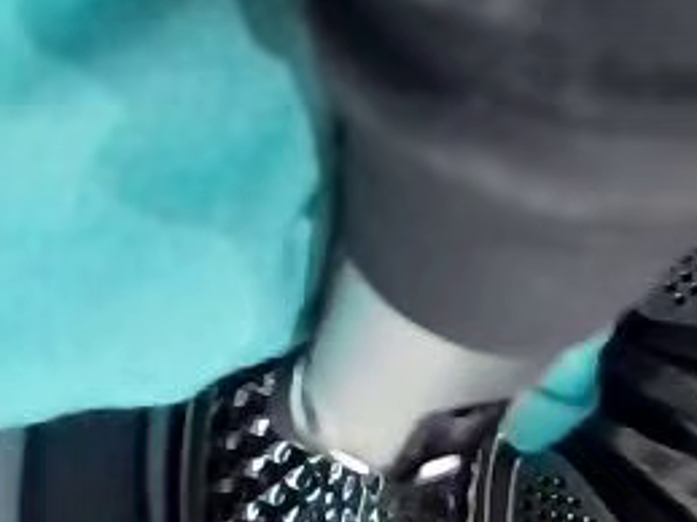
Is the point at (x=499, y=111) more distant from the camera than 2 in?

yep

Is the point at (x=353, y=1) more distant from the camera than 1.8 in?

yep

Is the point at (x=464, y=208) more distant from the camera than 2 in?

yep

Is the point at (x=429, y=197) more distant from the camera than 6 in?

nope

